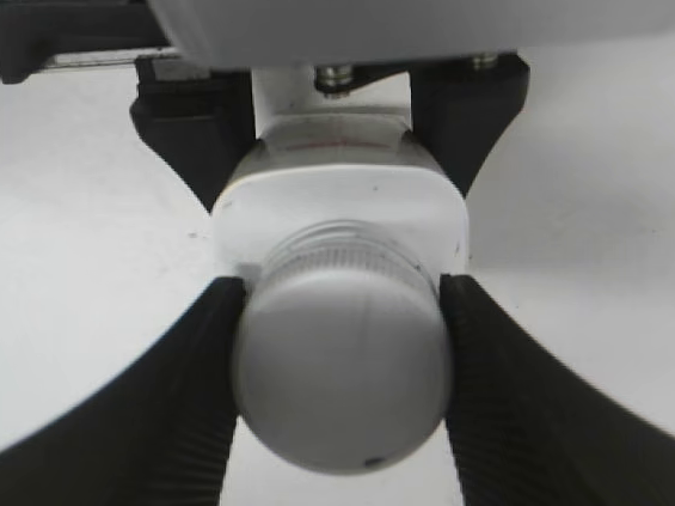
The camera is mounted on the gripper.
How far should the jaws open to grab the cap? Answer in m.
~0.035 m
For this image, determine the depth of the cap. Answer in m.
~0.094 m
